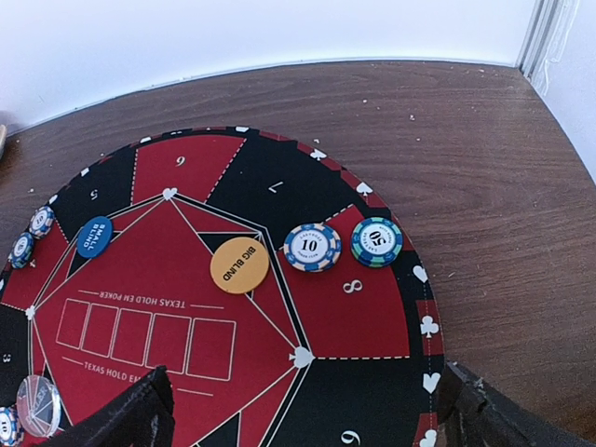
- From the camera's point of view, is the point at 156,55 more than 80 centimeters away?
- Nope.
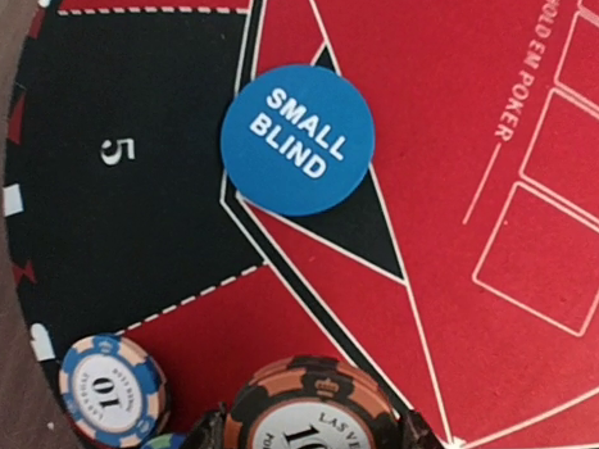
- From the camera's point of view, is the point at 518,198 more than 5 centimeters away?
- Yep.
